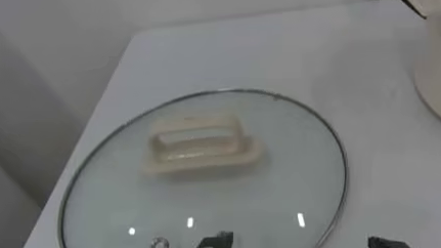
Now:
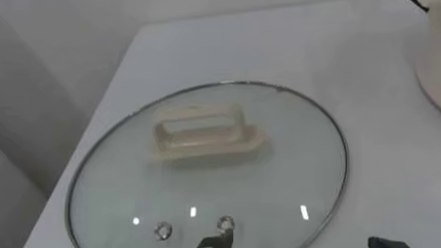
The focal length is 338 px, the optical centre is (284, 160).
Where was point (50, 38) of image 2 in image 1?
[44, 44]
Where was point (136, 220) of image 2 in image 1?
[132, 231]
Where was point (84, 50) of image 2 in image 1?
[78, 57]
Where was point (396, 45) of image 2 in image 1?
[394, 53]
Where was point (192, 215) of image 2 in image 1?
[189, 226]
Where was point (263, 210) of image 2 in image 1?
[262, 223]
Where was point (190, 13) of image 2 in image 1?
[186, 20]
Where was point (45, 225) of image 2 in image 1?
[37, 239]
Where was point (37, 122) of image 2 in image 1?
[30, 129]
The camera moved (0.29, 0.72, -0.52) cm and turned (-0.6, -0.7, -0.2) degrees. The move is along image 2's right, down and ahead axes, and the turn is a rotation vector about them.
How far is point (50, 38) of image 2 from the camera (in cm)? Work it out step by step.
In image 1: (44, 44)
Lens distortion: small
Without the rotation = (44, 44) rotated by (0.6, 0.7, 0.2) degrees = (50, 40)
Disparity in y = 40 - 38 = 2 px, too small to triangulate
Estimated depth: about 62.4 cm
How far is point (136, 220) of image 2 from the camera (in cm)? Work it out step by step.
In image 1: (132, 231)
Lens distortion: small
Without the rotation = (132, 231) rotated by (0.6, 0.7, 0.2) degrees = (137, 226)
Disparity in y = 226 - 220 = 6 px, too small to triangulate
Estimated depth: about 30.6 cm
